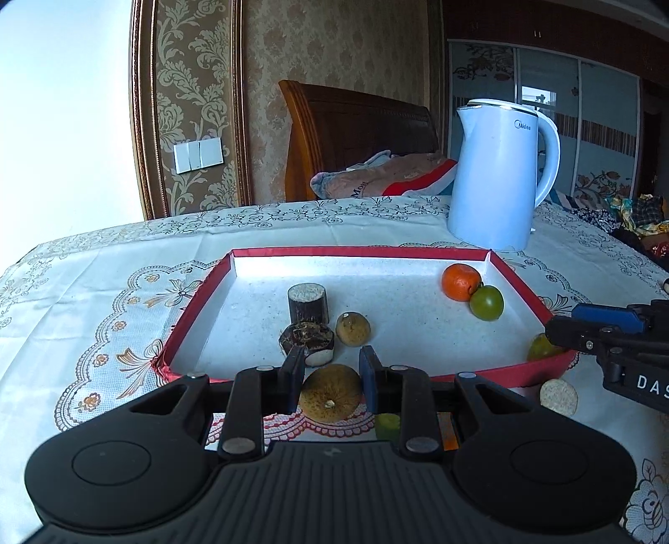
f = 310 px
**what depth is the point at (144, 213) at**
77.4cm.

**Which lies at a shorter distance from the camera: the point at (475, 34) or the point at (180, 429)?**
The point at (180, 429).

**Compared to the point at (565, 400), how much farther from the lens is the point at (77, 182)?**
45.0cm.

**What's the as-the-crow-flies distance from the point at (144, 213) to the point at (277, 184)?**
61.9cm.

**What's the camera depth reading for the point at (277, 184)?**
126.6cm.

**Distance from the point at (77, 182) to the point at (180, 429)?**
90.3cm.

